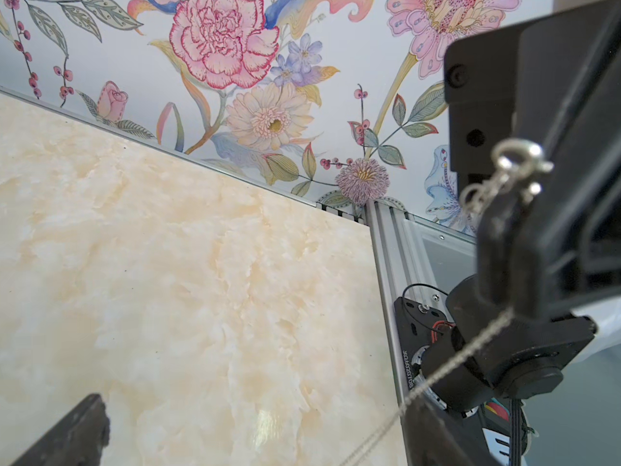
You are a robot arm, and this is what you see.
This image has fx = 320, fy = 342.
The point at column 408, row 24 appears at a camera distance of 46 cm.
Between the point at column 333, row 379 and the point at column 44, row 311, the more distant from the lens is the point at column 333, row 379.
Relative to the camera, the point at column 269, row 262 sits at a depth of 41 cm.
